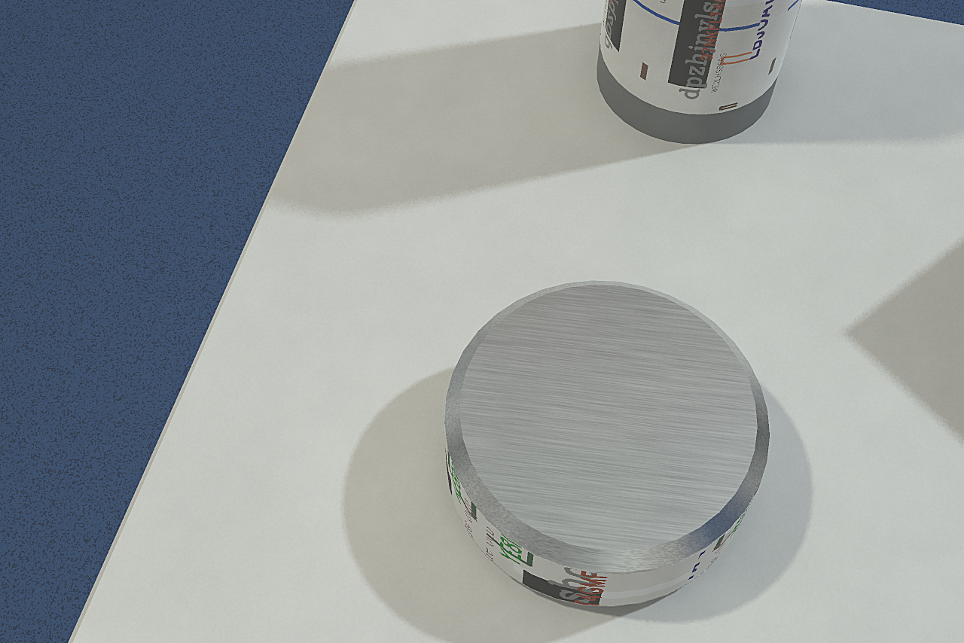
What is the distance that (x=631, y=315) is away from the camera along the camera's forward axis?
12.65 inches

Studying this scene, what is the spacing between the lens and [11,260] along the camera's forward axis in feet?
4.596

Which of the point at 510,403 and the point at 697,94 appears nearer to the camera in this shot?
the point at 510,403

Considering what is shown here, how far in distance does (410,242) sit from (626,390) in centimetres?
10.0

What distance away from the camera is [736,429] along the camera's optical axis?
0.996 feet

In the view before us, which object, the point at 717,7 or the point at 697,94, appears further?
the point at 697,94

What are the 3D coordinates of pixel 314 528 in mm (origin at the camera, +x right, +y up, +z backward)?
(-46, -57, -326)

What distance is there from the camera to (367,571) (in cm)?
32.0

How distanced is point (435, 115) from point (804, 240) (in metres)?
0.130

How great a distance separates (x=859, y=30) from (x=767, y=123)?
5.9 cm

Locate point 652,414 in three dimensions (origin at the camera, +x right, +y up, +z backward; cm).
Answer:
(4.4, -2.4, -30.6)

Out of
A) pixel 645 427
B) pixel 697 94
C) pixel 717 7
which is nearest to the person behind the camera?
pixel 645 427

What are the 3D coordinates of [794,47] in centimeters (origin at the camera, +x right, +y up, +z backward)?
(11.1, 9.8, -42.1)

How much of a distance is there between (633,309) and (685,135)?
96 mm

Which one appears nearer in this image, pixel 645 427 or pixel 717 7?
pixel 645 427

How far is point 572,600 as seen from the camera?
30.9 cm

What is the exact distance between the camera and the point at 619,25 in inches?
14.72

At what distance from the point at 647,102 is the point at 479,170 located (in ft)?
0.195

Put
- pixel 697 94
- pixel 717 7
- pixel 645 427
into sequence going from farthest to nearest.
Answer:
pixel 697 94
pixel 717 7
pixel 645 427

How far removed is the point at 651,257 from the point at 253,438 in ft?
0.443

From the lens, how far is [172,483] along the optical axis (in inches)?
13.11

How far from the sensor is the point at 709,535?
0.955 feet

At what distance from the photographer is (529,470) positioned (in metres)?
0.297
